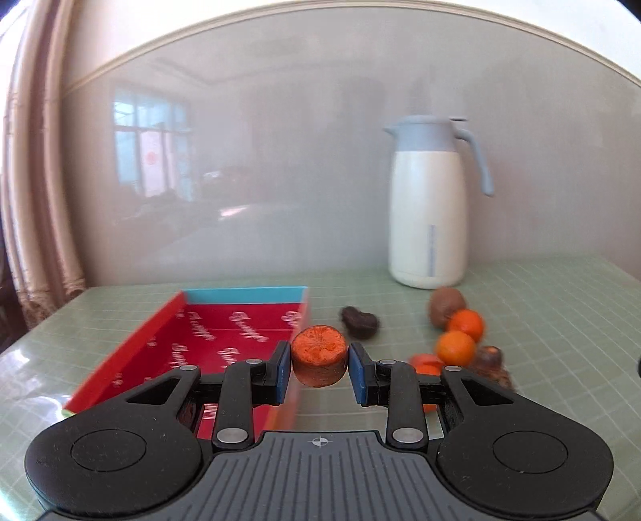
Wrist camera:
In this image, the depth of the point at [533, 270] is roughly 18 in.
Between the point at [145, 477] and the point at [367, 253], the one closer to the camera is the point at [145, 477].
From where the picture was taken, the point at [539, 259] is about 19 in away.
